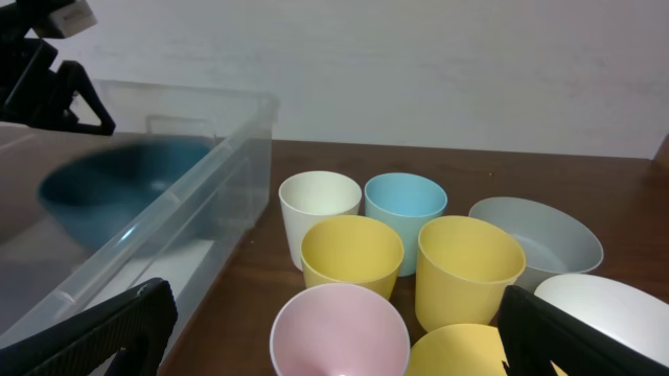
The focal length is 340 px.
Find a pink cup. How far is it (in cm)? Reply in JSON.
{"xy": [340, 334], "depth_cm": 23.0}
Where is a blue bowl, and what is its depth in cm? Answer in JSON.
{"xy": [98, 191], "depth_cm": 35.5}
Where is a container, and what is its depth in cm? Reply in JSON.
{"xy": [205, 111], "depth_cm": 41.2}
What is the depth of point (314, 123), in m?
0.60
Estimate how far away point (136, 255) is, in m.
0.17
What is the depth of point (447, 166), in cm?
54.7
